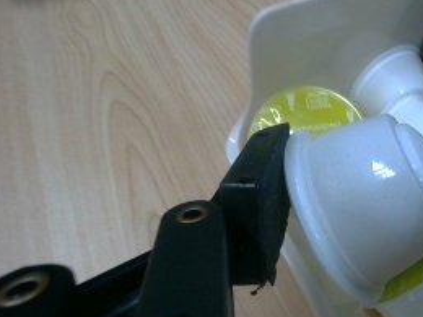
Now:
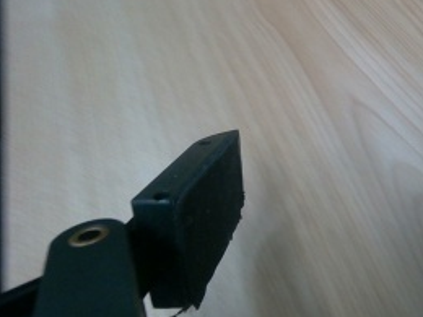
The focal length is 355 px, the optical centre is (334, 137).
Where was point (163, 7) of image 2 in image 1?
out of view
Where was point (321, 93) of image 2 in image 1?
out of view
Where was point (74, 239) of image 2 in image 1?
on the gripper
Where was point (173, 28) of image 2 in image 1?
out of view
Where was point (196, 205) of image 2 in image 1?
on the gripper
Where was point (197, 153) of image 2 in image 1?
on the gripper
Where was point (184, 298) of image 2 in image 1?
on the gripper
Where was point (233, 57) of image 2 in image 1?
out of view
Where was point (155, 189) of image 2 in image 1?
on the gripper
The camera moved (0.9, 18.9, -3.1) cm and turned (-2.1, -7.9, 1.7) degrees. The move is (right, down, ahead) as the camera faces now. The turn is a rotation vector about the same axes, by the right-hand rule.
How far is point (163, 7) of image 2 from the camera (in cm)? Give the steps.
Same point in image 1: out of view, so can't triangulate
Depth by eye ≈ 18.0 cm
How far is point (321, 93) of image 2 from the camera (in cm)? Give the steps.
Same point in image 1: out of view, so can't triangulate
Depth by eye ≈ 14.8 cm
